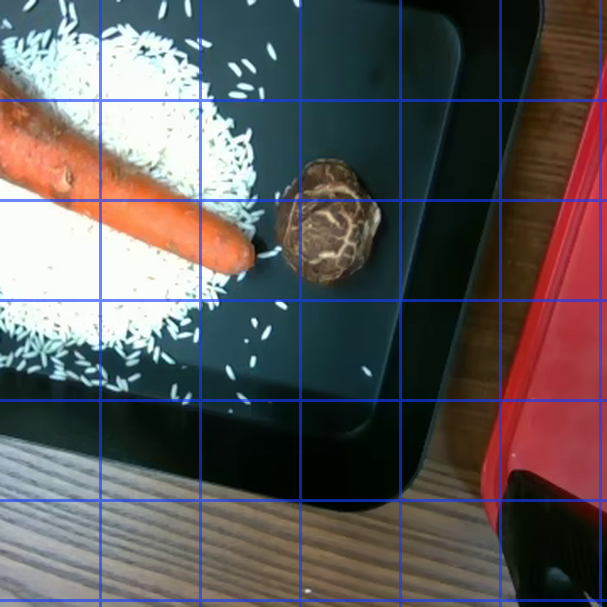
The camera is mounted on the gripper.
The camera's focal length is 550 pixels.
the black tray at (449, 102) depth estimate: 0.20 m
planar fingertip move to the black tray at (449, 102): right: 0.08 m, up: 0.05 m
